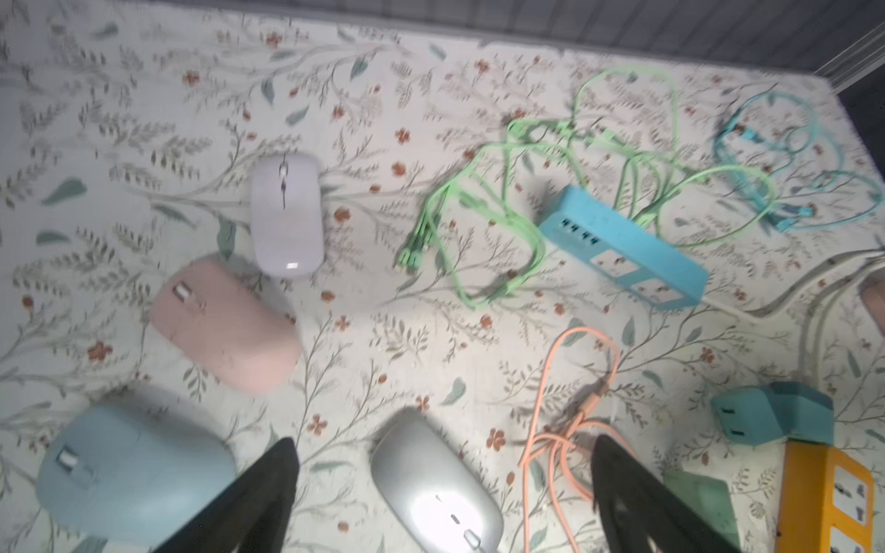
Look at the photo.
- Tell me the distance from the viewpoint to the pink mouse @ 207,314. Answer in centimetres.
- Somewhere near 21.8 cm.
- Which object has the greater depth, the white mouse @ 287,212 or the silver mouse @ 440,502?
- Probably the white mouse.
